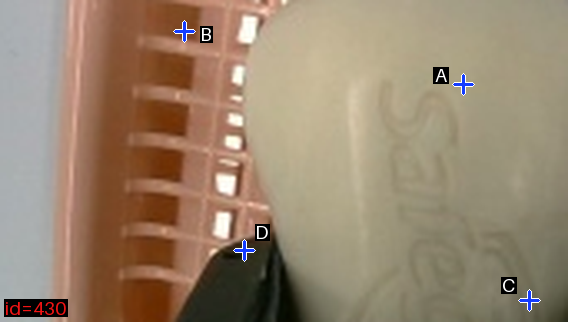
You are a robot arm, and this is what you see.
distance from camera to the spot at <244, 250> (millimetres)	97
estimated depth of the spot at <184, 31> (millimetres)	154
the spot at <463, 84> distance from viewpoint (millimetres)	78
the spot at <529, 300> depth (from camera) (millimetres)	79
